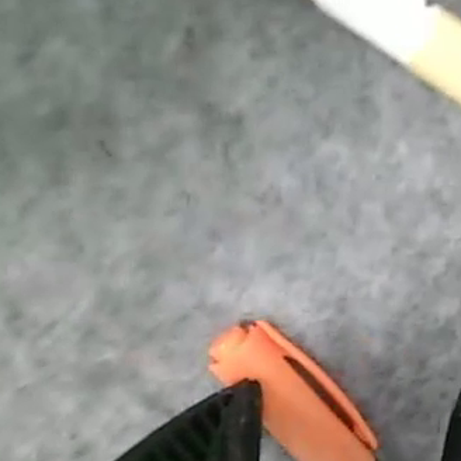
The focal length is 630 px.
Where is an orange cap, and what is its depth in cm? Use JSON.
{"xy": [311, 416], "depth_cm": 12.3}
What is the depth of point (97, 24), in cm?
10.5
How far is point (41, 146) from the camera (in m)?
0.108
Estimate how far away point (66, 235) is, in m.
0.113
